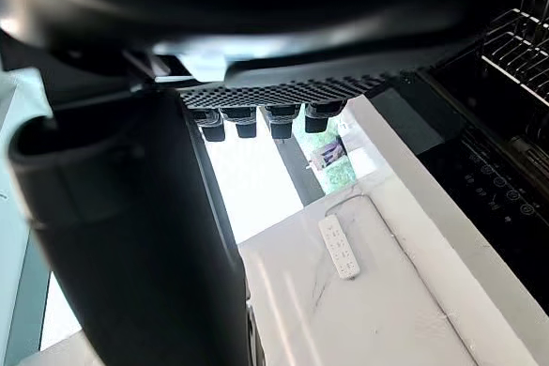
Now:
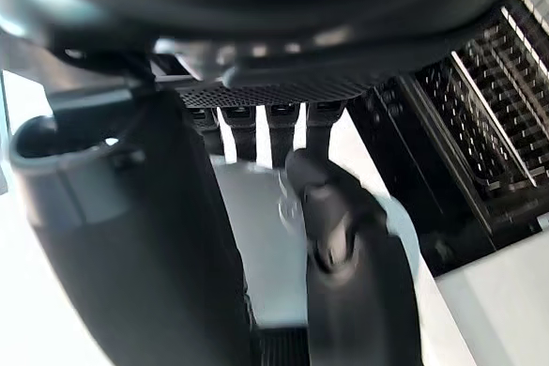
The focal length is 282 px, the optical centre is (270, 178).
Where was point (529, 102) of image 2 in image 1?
out of view
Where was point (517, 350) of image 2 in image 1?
out of view
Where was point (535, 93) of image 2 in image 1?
out of view
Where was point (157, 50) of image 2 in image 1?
on the gripper
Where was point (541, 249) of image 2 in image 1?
out of view
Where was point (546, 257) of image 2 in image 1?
out of view
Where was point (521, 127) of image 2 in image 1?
out of view
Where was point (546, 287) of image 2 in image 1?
out of view
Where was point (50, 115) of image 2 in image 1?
on the gripper
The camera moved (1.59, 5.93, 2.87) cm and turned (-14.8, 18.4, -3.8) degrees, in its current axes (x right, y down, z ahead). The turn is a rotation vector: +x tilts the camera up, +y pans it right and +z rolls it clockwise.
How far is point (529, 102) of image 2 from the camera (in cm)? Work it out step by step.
Match in image 1: out of view, so can't triangulate
Estimated depth ≈ 44.3 cm
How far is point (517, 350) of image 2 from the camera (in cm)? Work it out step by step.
Match in image 1: out of view, so can't triangulate
Estimated depth ≈ 34.2 cm
